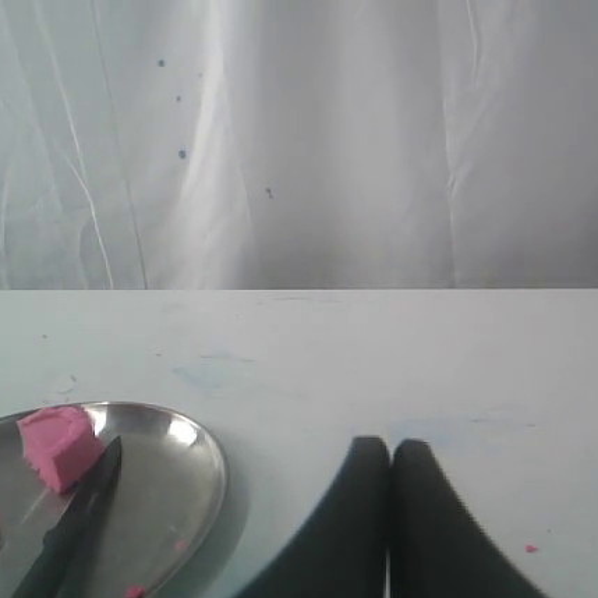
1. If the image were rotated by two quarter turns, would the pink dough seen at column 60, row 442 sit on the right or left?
right
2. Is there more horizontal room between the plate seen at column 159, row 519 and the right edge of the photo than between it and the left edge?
yes
